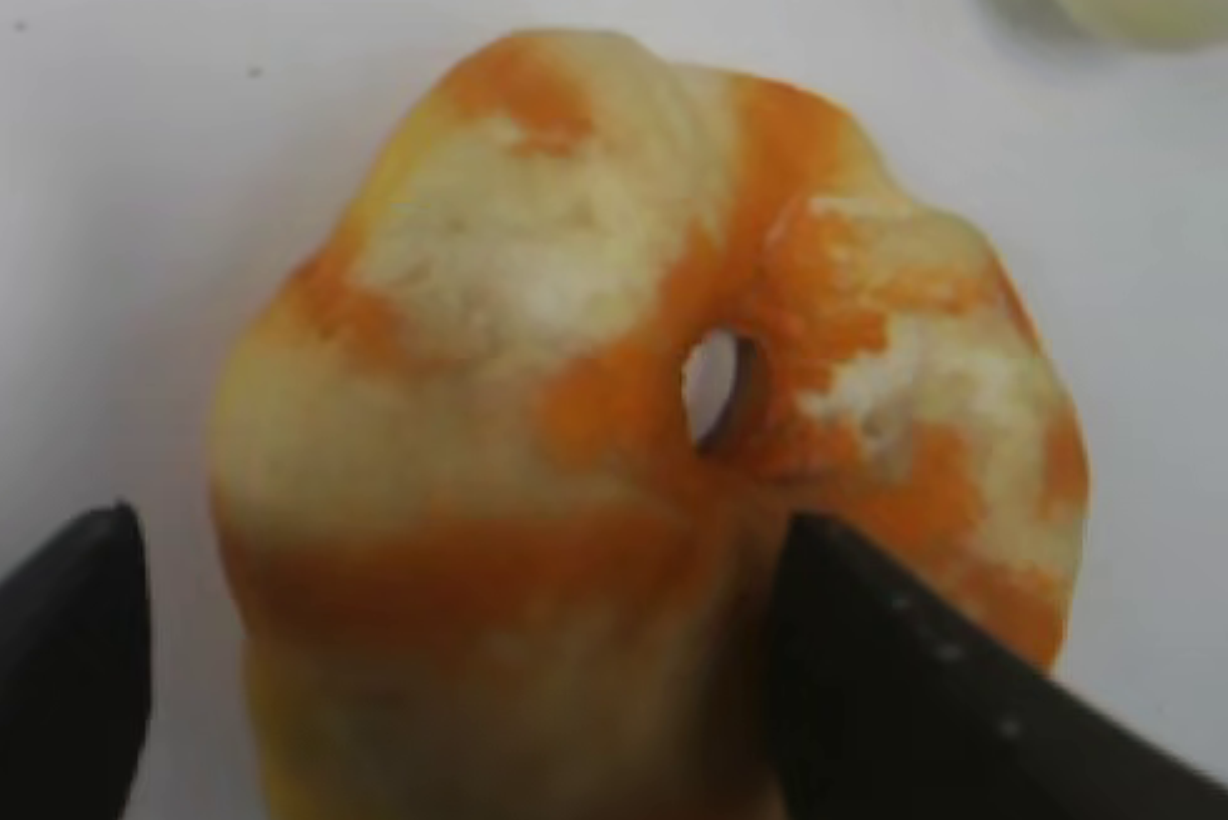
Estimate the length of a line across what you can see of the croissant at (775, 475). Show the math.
True span ≈ 8.8 cm
Edges: (211, 475), (1088, 475)
Span in the image = 1088 - 211 = 877 px
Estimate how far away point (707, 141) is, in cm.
11.9
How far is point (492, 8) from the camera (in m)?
0.129
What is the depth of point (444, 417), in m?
0.100
